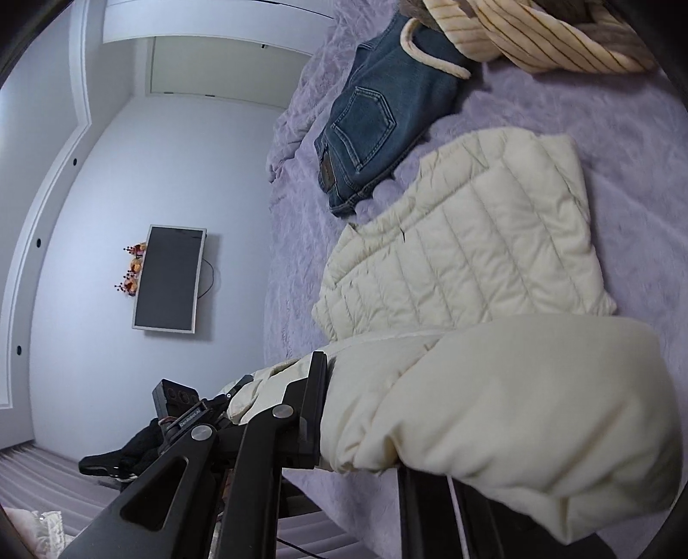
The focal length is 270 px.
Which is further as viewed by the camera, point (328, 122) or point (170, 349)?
point (170, 349)

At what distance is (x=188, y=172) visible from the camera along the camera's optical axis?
1559 millimetres

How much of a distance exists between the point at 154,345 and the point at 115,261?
60.9 cm

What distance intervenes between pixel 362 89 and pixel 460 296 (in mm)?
363

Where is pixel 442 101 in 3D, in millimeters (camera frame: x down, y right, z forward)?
(-247, 134, 255)

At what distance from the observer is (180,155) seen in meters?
1.54

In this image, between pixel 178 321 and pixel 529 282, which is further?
pixel 178 321

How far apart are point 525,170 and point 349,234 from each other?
0.29 m

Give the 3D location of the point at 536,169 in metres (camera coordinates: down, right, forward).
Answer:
(-0.102, 0.164, 0.154)

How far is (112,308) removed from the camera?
1.18m

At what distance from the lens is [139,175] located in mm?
1377

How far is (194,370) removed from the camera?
4.437ft

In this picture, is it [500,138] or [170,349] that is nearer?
[500,138]

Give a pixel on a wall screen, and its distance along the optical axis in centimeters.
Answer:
(170, 280), 136.4 centimeters

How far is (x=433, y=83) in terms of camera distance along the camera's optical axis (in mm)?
243

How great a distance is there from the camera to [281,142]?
2.923 feet

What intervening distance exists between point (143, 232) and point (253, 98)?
150.7 cm

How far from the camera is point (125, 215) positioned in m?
1.30
